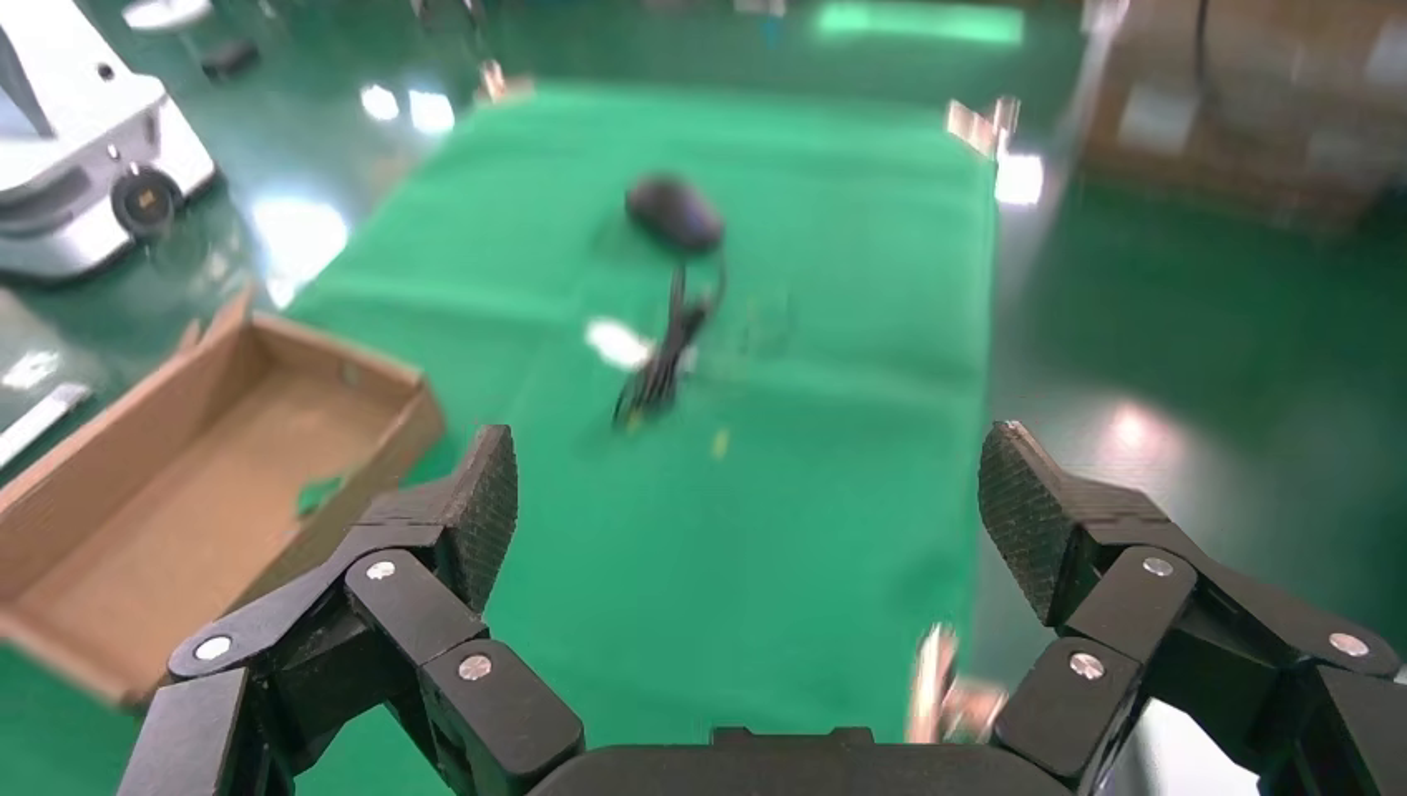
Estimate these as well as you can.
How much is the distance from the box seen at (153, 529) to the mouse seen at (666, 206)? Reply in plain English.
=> About 457 millimetres, straight-line.
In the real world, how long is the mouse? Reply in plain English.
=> 95 millimetres end to end.
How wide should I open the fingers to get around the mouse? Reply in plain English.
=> roughly 55 millimetres
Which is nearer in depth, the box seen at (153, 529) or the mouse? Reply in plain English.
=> That's the box.
